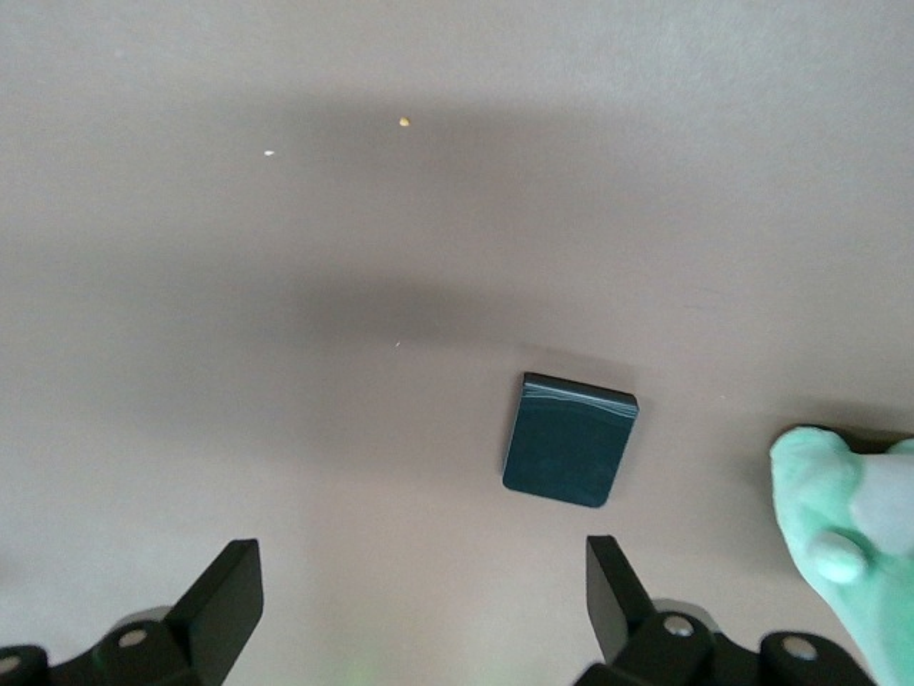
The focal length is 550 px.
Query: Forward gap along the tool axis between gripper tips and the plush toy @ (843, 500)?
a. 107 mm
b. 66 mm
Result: a. 107 mm
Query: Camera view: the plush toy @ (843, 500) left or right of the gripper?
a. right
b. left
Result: a. right
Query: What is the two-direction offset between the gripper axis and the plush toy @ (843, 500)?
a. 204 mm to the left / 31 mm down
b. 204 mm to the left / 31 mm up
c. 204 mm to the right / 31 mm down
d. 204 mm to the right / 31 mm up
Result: c. 204 mm to the right / 31 mm down
